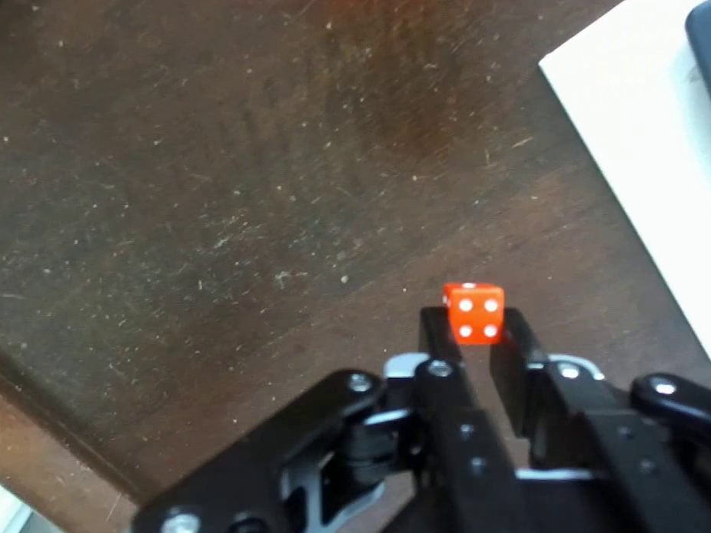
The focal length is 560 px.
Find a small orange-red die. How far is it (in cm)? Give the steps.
Location: (475, 316)
Opposite edges: (474, 283), (474, 345)
Apparent size = 345 - 283 = 62 px
Physical size: about 1.8 cm
Distance from the camera = focal length * physical size / apparent size = 560 * 1.8 / 62 = 16.3 cm
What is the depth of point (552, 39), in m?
0.22
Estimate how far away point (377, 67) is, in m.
0.23
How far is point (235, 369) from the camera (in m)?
0.30
